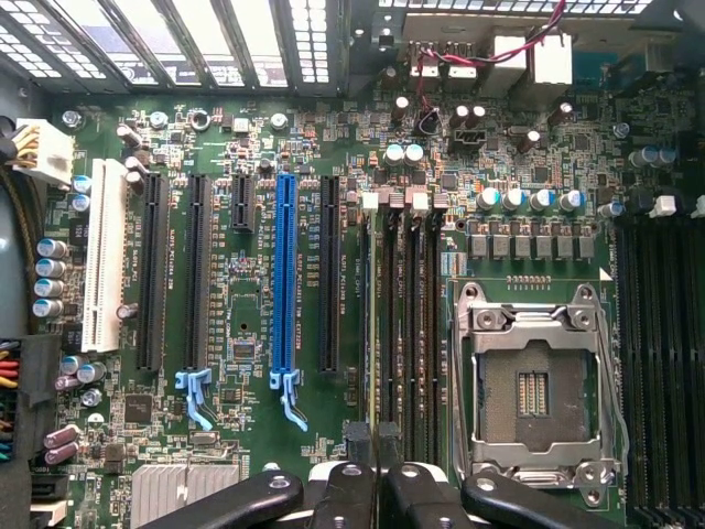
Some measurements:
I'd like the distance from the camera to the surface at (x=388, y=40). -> 19.5 centimeters.
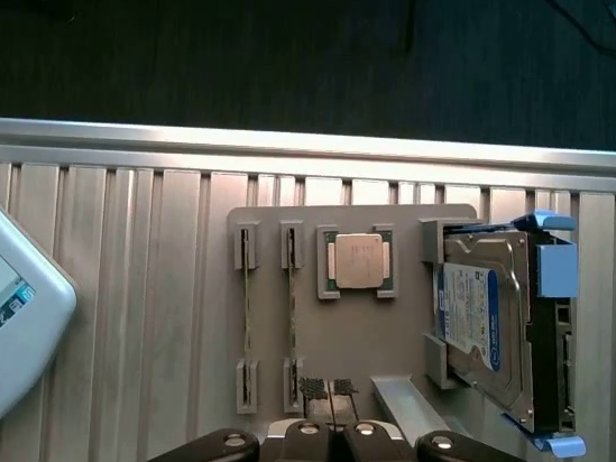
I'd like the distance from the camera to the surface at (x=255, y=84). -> 122.4 centimeters.
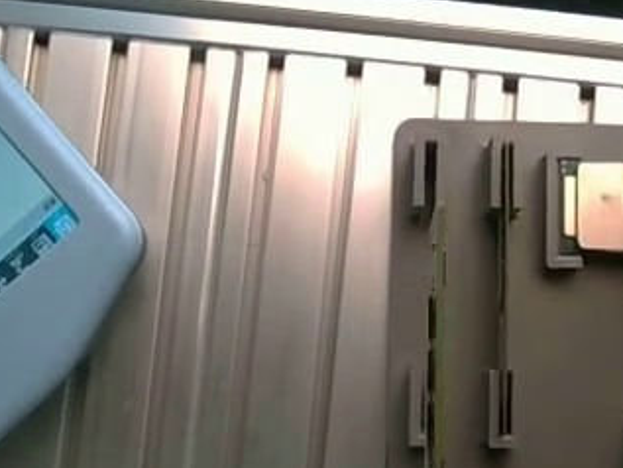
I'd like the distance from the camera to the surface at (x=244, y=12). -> 41.5 centimeters.
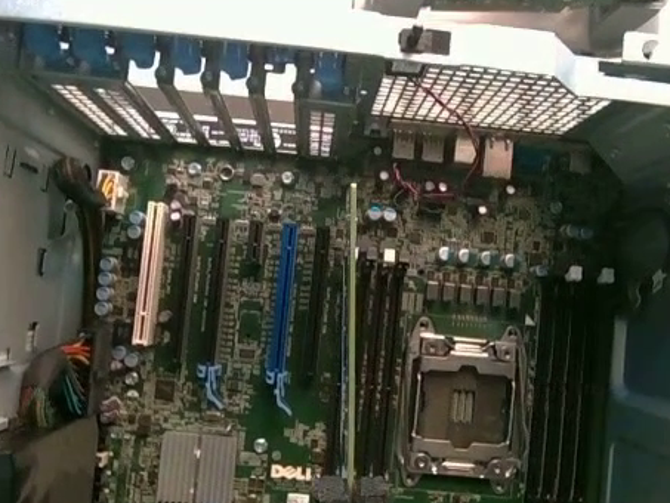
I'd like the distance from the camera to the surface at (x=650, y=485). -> 31.4 centimeters.
